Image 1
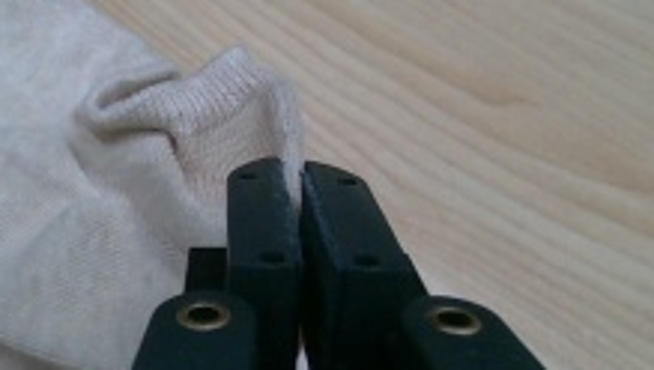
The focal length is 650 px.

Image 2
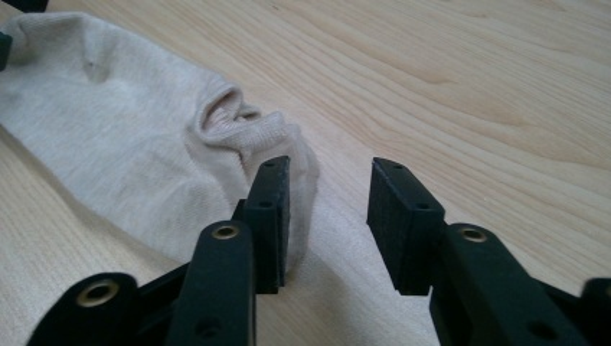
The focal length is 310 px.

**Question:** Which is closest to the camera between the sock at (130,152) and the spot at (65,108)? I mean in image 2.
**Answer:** sock at (130,152)

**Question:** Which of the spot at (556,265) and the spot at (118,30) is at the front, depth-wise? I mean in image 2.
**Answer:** spot at (556,265)

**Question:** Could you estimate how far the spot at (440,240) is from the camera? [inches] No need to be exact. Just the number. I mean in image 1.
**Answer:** 7

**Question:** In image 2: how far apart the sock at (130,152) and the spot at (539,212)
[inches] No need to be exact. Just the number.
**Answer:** 7

